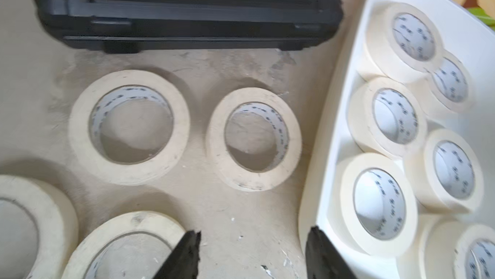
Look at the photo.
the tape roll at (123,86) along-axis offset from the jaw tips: 0.182 m
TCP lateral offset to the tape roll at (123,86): left: 0.144 m
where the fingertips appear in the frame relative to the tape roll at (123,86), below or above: below
